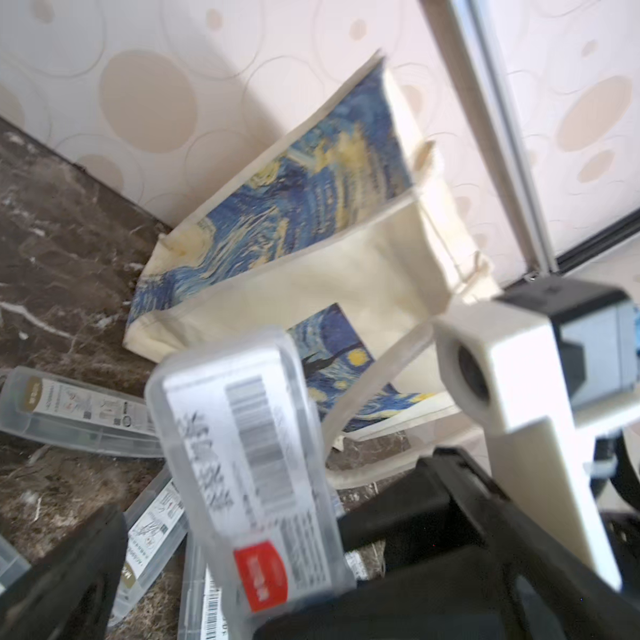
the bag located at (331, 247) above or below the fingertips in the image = Above.
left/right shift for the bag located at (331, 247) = 1.8 cm right.
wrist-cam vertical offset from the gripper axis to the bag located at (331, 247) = 1.9 cm up.
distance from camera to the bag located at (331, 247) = 24.1 cm.
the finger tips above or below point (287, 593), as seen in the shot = Above.
